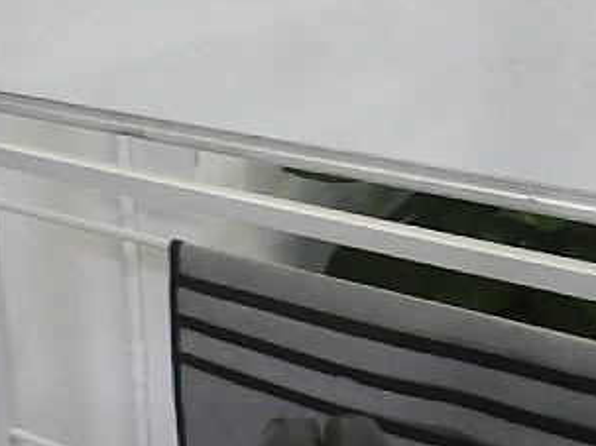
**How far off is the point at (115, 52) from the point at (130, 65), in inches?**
0.7 in

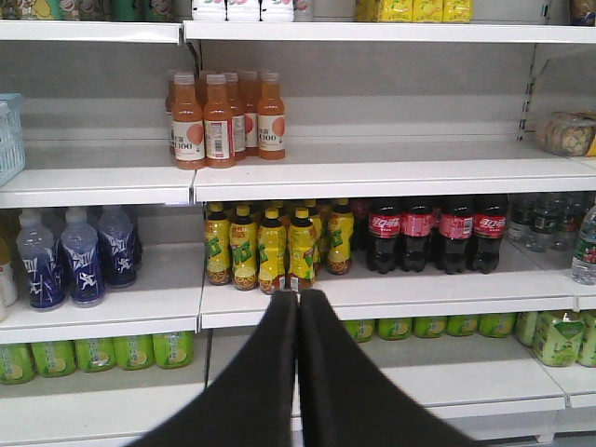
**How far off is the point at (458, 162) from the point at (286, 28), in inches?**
20.7 in

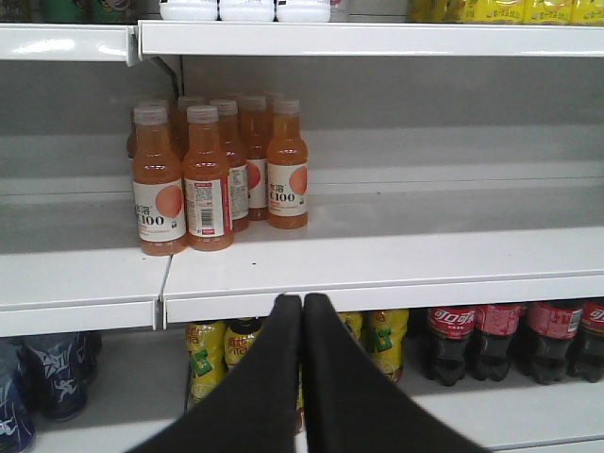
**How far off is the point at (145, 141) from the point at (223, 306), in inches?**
9.2 in

